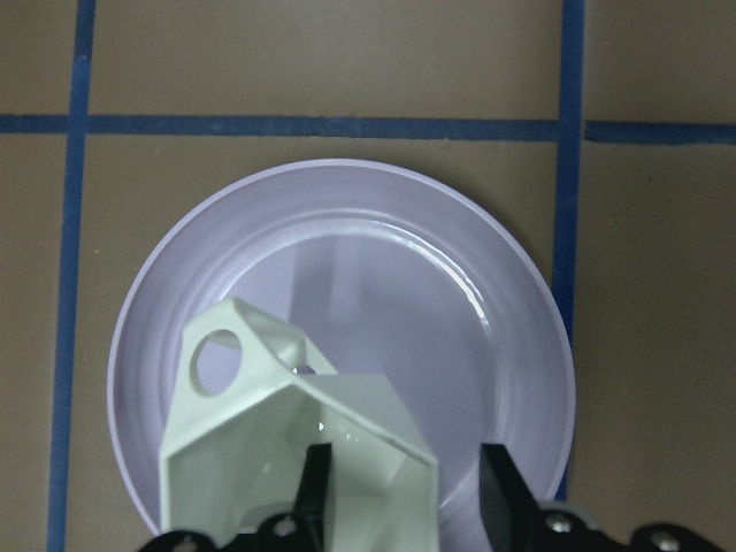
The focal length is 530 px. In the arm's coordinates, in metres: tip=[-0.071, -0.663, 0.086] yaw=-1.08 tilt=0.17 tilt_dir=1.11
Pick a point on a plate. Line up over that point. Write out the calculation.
Plate: pixel (380, 277)
Spot straight below the gripper: (414, 441)
Gap right in the image: about -0.015 m
Gap up in the image: about 0.060 m
Image right, in the arm's axes = (cos(yaw), sin(yaw)) = (cos(-1.08), sin(-1.08)) = (0.471, -0.882)
Image up, in the arm's axes = (-sin(yaw), cos(yaw)) = (0.882, 0.471)
Move = gap right * image right + gap up * image up = -0.015 * (0.471, -0.882) + 0.060 * (0.882, 0.471) = (0.046, 0.041) m
Goal = tip + move = (-0.071, -0.663) + (0.046, 0.041) = (-0.025, -0.622) m
Length of the move = sqrt(0.046^2 + 0.041^2) = 0.062 m
Lined up to begin with (within 0.02 m)? 0.062 >= 0.02, so no
